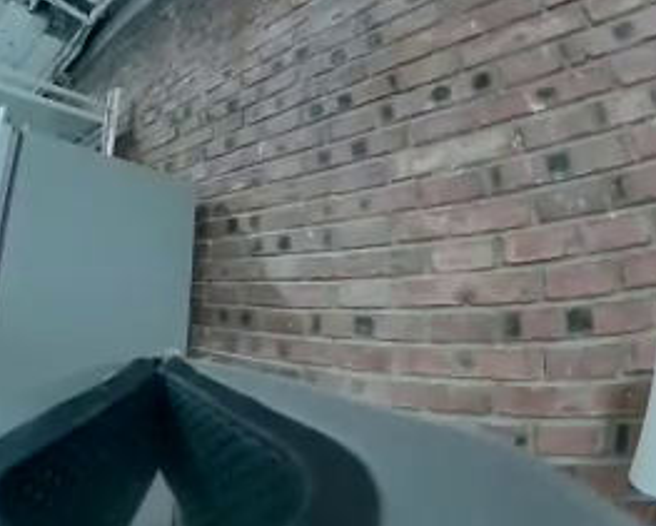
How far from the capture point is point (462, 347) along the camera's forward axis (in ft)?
2.202

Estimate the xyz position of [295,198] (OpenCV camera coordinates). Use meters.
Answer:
(-0.069, -0.144, 0.859)

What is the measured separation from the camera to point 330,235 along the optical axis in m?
0.809

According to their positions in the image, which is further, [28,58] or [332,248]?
[28,58]

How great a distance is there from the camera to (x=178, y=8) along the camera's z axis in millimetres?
1168

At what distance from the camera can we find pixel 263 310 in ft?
2.887

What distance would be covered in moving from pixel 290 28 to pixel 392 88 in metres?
0.361

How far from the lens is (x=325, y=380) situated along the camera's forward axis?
78.6 cm

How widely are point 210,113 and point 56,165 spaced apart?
551mm

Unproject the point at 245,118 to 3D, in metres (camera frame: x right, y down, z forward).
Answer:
(-0.202, -0.385, 0.952)

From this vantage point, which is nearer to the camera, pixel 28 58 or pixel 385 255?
pixel 385 255

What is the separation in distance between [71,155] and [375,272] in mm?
649

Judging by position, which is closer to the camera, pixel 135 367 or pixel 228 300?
pixel 135 367

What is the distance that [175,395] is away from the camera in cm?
9.9

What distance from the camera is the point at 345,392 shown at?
0.763 meters

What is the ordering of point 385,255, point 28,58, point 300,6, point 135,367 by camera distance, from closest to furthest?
point 135,367 < point 385,255 < point 300,6 < point 28,58

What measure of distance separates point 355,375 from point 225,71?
34.60 inches

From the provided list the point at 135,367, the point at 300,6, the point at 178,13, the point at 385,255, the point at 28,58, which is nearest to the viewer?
the point at 135,367

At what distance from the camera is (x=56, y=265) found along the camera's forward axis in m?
0.589

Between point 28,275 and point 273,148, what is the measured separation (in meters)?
0.629

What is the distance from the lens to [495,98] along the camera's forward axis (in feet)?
2.142

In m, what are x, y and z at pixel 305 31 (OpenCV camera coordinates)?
(-0.019, -0.574, 0.862)

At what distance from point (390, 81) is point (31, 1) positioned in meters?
1.716
